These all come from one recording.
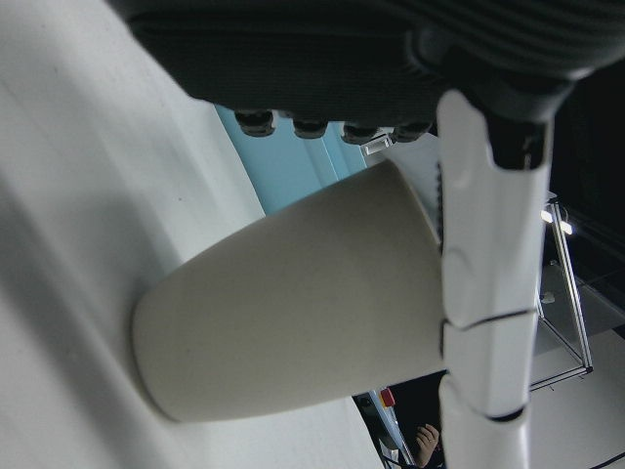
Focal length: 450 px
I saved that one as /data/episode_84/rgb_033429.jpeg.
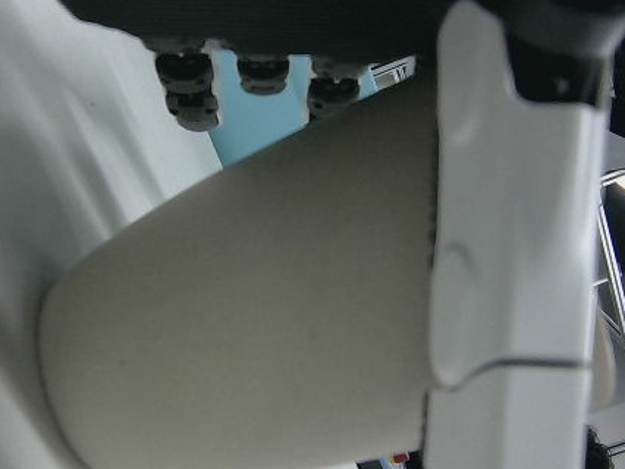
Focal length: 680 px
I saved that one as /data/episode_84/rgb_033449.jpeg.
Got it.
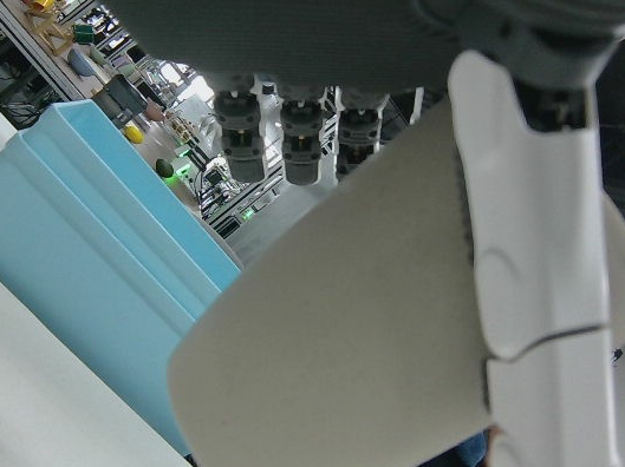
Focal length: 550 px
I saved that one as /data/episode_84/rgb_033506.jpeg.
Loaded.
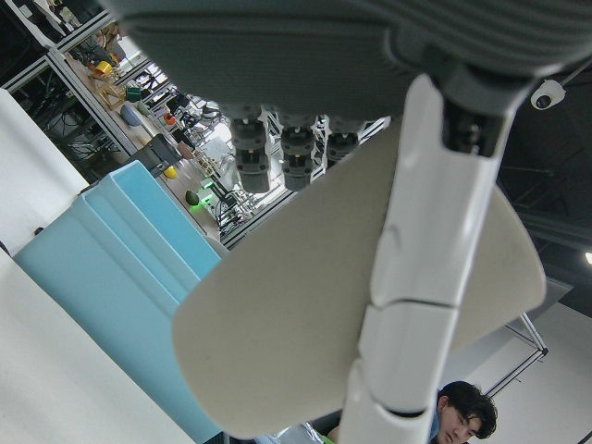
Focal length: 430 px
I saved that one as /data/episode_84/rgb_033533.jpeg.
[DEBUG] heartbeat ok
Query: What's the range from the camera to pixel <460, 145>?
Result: about 7 cm
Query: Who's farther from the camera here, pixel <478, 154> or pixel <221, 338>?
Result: pixel <221, 338>
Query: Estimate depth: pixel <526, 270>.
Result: about 10 cm
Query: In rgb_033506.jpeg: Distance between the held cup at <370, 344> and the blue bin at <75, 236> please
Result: about 38 cm
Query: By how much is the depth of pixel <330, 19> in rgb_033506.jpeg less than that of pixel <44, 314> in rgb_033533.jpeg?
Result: 32 cm
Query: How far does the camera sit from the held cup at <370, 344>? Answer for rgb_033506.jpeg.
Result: about 10 cm
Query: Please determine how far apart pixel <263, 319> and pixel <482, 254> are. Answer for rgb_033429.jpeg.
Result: about 7 cm
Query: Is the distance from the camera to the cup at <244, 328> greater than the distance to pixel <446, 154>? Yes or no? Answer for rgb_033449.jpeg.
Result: yes
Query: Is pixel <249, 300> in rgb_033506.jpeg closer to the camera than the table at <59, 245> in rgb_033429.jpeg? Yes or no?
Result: yes
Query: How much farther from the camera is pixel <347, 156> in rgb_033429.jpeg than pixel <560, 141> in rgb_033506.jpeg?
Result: 41 cm
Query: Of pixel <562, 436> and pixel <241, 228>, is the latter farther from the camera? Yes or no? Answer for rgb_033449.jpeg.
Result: yes
